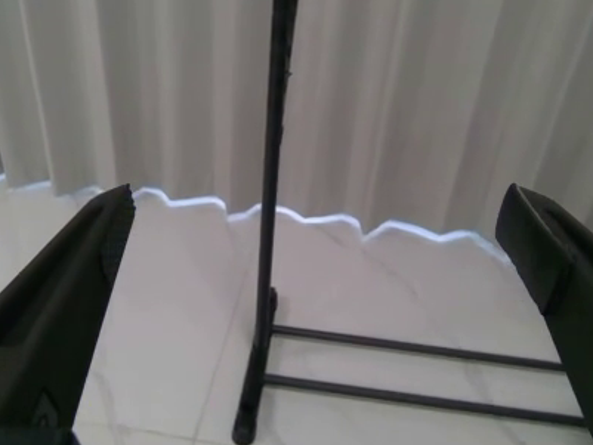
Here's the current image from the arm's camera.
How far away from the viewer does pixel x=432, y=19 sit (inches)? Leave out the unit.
47.7

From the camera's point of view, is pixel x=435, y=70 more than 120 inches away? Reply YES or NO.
NO

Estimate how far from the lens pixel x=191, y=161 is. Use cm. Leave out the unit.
147.8

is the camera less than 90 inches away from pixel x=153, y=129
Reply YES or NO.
YES

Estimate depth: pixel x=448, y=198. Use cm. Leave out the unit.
144.3

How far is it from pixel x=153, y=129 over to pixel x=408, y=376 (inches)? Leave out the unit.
39.1

